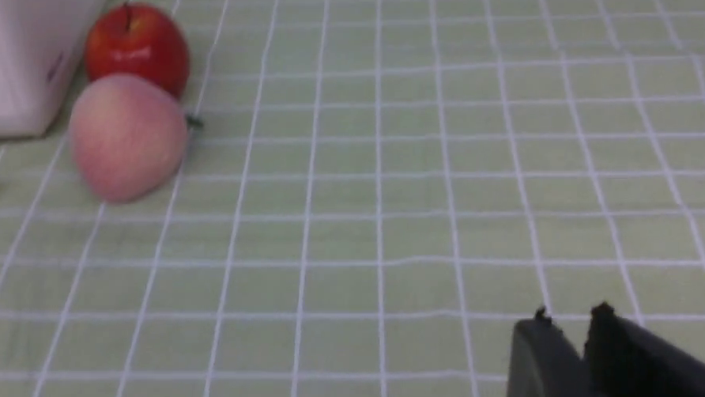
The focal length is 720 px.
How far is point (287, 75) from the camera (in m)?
0.591
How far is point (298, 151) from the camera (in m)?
0.525
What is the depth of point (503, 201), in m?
0.470
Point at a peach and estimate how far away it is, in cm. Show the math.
Position in the image: (127, 116)
Edges: (98, 80), (155, 187)
Span in pixels = sqrt((155 - 98)^2 + (187 - 80)^2) = 121 px
Physical span ≈ 8.1 cm
Depth = focal length * physical span / span in pixels = 720 * 8.1 / 121 = 48.2 cm
